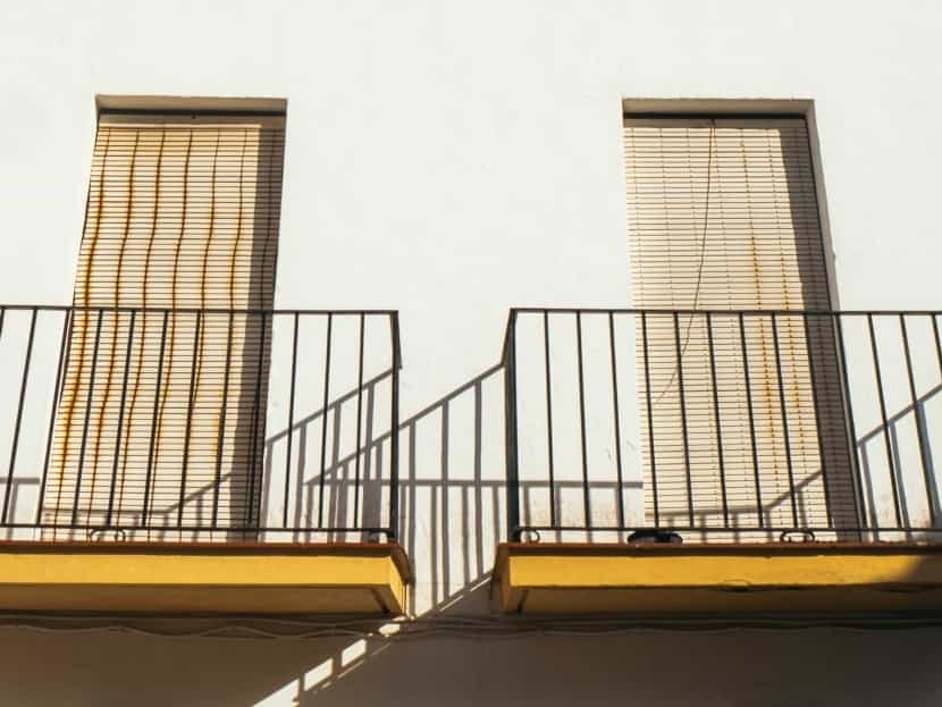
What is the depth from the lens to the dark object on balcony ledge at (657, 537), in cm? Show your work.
Edges: (625, 538), (683, 538)
Real size across the line of sight ≈ 23.3 cm
Size in pixels = 683 - 625 = 58 px
Focal length ≈ 1340 px
Depth = focal length · real size / size in pixels = 1340 · 23.3 / 58 = 538.3 cm
